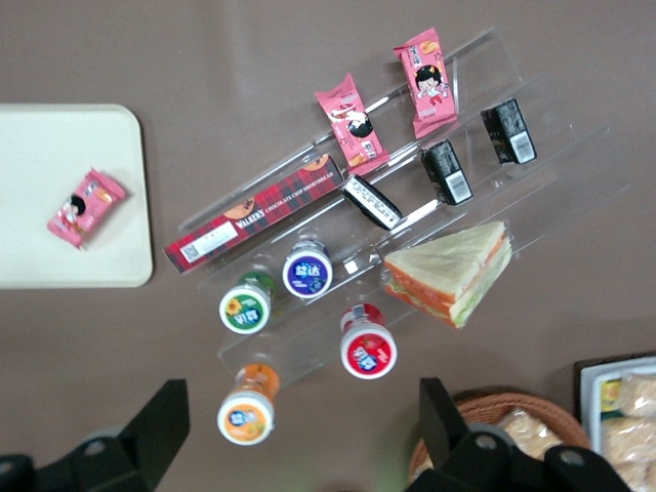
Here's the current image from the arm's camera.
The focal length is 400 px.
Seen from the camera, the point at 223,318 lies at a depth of 44 centimetres.
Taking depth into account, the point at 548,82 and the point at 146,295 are 68 centimetres apart.
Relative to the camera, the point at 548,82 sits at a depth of 56 centimetres.
